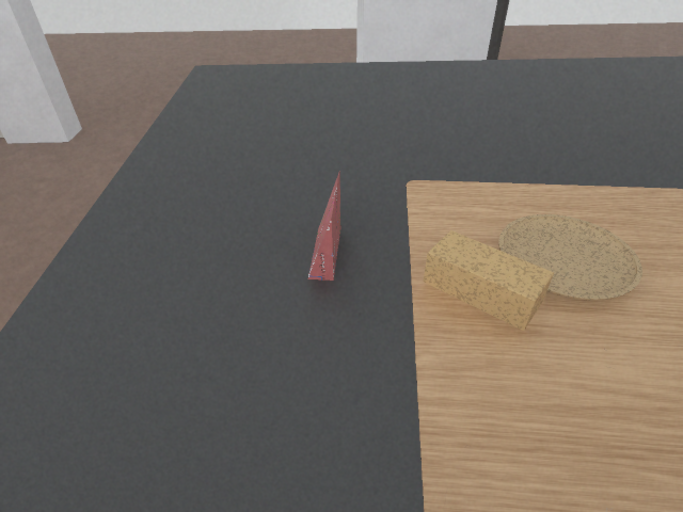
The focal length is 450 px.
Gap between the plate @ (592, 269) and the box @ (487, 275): 0.8 cm
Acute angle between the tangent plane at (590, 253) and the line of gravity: 90 degrees
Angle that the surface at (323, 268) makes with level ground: 90 degrees
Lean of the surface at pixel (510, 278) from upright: 90 degrees
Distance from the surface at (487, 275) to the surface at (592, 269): 13.7 cm
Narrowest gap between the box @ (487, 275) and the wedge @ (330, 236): 8.8 cm
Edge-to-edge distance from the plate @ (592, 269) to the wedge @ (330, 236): 16.7 cm
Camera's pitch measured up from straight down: 50 degrees
